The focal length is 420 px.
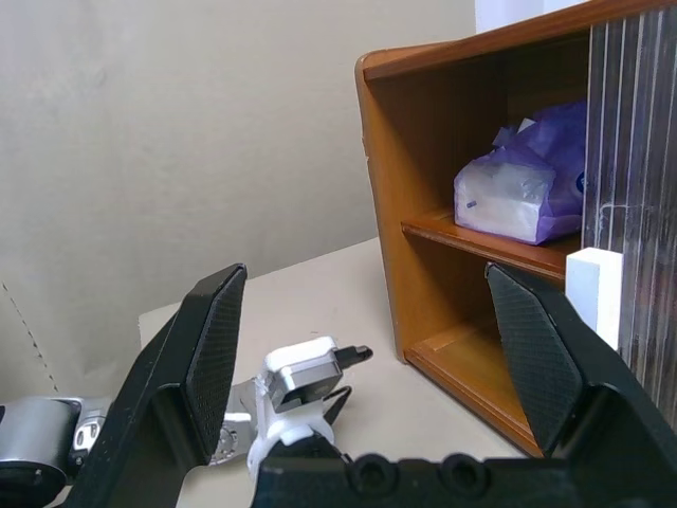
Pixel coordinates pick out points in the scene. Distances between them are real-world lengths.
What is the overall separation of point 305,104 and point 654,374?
77.8 centimetres

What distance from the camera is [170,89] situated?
0.764 metres

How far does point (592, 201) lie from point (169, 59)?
766 millimetres

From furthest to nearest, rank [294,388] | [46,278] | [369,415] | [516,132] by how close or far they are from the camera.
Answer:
[46,278] > [369,415] > [516,132] > [294,388]

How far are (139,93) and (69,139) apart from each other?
0.146 metres

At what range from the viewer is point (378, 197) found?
14.46 inches

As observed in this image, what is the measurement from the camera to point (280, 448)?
0.888 feet

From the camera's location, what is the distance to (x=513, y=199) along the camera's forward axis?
289 millimetres

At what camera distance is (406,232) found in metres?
0.376

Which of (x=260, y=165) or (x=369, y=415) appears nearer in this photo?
(x=369, y=415)

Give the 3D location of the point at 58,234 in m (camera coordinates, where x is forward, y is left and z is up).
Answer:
(0.754, 0.504, 0.035)

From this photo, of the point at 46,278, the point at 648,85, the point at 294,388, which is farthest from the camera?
the point at 46,278

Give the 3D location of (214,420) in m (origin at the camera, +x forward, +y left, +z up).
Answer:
(0.080, 0.023, -0.032)

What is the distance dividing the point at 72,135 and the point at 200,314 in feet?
2.652

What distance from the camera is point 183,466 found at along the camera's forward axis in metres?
0.075

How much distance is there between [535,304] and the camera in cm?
8.3

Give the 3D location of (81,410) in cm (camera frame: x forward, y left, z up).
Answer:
(32.8, 20.1, -12.6)

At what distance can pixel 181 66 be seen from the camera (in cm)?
76.1

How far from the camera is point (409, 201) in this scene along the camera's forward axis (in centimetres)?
37.6

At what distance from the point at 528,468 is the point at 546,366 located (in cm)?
2.4

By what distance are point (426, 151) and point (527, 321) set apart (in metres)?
0.305

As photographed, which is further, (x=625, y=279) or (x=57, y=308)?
(x=57, y=308)

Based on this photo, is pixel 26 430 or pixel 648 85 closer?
pixel 648 85
